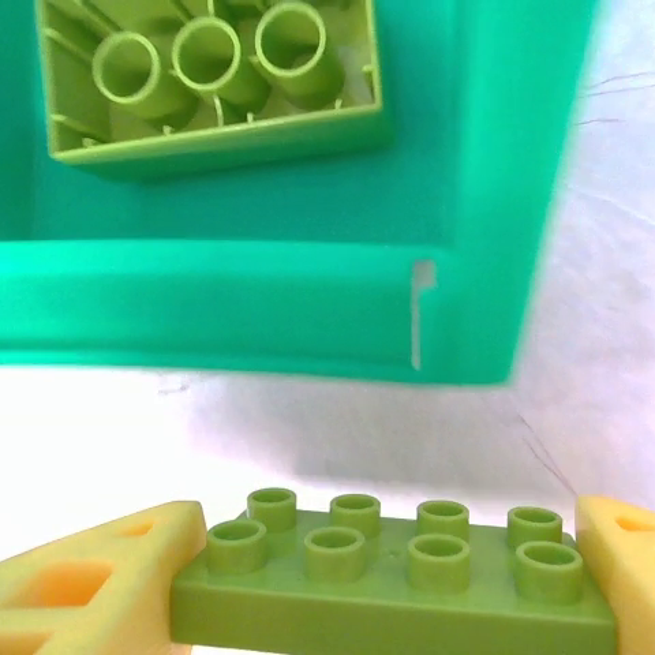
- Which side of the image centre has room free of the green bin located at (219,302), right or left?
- right
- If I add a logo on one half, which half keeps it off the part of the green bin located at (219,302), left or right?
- right
